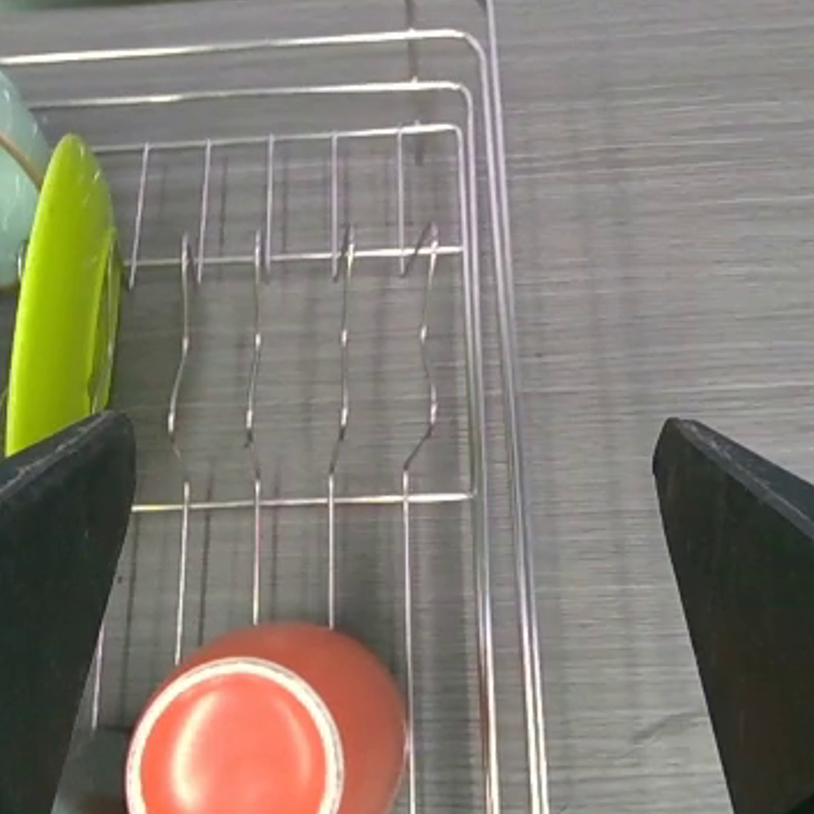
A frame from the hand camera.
Please identify whether the orange mug or the lime-green plate at x=72, y=268 is farther from the gripper's fingertips.
the lime-green plate

In comparison with the dish rack at x=319, y=390, is the lime-green plate at x=72, y=268 positioned left or right in the photo?
left

The dish rack at x=319, y=390 is the goal: which vertical direction on screen gets the orange mug there?
up

If the robot picked up the dish rack at x=319, y=390 and carried it to the orange mug, would that object end up farther from the camera or closer to it than where it started?
closer

